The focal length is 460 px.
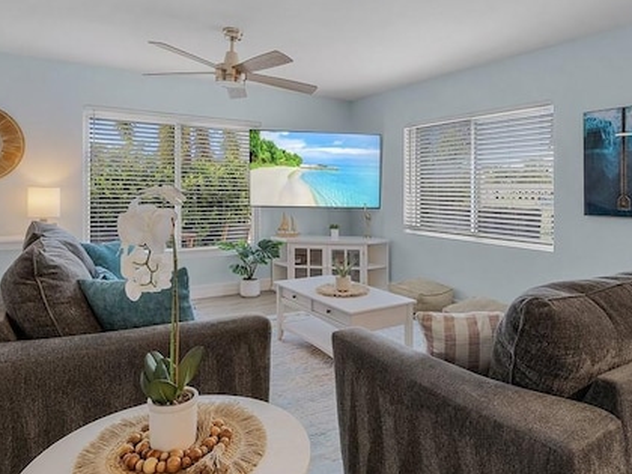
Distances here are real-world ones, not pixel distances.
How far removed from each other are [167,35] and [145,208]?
110 inches

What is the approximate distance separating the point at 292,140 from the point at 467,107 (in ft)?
6.29

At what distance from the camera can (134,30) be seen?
3331mm

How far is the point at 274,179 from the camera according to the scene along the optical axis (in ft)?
16.9

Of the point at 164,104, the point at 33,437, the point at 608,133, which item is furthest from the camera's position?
the point at 164,104

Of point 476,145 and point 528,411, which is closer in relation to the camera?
point 528,411

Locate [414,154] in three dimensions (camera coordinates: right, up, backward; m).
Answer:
(1.10, 0.93, -4.98)

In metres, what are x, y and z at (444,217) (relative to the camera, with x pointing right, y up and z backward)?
(1.33, 0.21, -4.64)

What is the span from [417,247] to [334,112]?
2.14 metres

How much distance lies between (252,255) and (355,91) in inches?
88.1

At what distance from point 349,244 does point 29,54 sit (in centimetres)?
345

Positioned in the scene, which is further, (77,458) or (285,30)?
(285,30)

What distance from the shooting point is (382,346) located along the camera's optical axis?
1568 mm

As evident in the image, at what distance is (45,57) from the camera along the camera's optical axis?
416 centimetres

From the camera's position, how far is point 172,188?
3.70 feet

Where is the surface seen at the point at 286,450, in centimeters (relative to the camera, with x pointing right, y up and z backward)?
(-7, -52, -116)

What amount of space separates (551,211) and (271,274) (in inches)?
124

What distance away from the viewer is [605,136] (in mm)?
3077

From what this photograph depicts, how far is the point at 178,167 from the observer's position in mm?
5010

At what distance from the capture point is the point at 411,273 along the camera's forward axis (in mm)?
4980

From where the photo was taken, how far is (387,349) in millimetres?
1543

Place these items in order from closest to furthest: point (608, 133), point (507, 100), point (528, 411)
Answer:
point (528, 411)
point (608, 133)
point (507, 100)

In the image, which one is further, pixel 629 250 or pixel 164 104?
pixel 164 104
